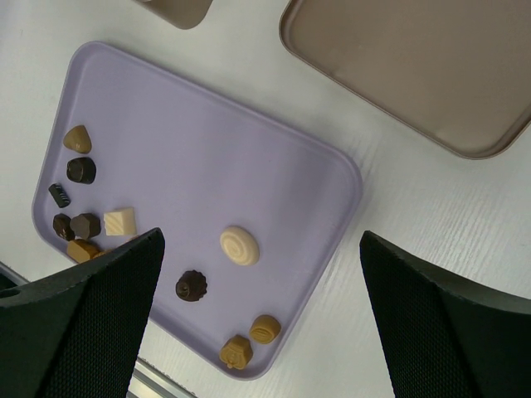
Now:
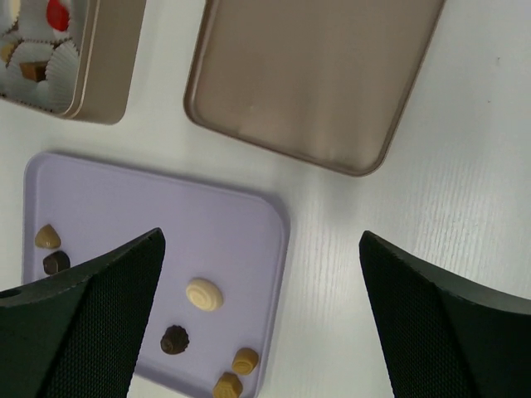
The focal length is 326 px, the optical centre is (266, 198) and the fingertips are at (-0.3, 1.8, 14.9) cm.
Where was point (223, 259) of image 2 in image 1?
[273, 212]
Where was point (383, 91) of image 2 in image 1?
out of view
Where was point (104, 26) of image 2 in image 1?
out of view
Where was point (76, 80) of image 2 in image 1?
out of view
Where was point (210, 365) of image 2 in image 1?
[223, 322]
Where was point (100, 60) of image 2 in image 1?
out of view
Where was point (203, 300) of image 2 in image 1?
[239, 251]
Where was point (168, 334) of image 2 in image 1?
[187, 278]
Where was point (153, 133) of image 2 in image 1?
[233, 48]
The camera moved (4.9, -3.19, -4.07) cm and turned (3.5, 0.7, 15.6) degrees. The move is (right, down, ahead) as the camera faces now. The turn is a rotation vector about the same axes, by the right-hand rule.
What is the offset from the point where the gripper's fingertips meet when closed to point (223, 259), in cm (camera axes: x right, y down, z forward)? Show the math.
In image 1: (273, 212)
Lens distortion: small
With the camera's turn undone = (273, 212) rotated by (-3.5, -0.7, -15.6) degrees = (275, 230)
Parallax in x = 275 − 223 = 52 px
Pixels from centre = 275 − 266 = 9 px
Depth = (focal length × move right − pixels from centre × move ahead) / parallax = (326 × 4.9 − 9 × (-4.07)) / 52 = (1597.4 − (-36.63)) / 52 = 1634.03 / 52 = 31.4 cm
Right of the camera = (x − centre x) × depth / focal length = (223 − 266) × 31.4 / 326 = -4.1 cm
Down from the camera = (y − centre y) × depth / focal length = (259 − 198) × 31.4 / 326 = 5.9 cm
Offset = (right, down, depth) − fingertips = (-4.1, 5.9, 31.4) − (-0.3, 1.8, 14.9) = (-3.8, 4.1, 16.5) cm
Would the fingertips close on that exact spot? no
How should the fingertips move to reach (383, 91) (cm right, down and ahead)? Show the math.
In image 1: out of view, so can't triangulate
Depth by eye ≈ 25.6 cm
Right of the camera = (x − centre x) × depth / focal length = (383 − 266) × 25.6 / 326 = 9.2 cm
Down from the camera = (y − centre y) × depth / focal length = (91 − 198) × 25.6 / 326 = -8.4 cm
Offset = (right, down, depth) − fingertips = (9.2, -8.4, 25.6) − (-0.3, 1.8, 14.9) = (9.5, -10.2, 10.7) cm
Would the fingertips close on that exact spot? no
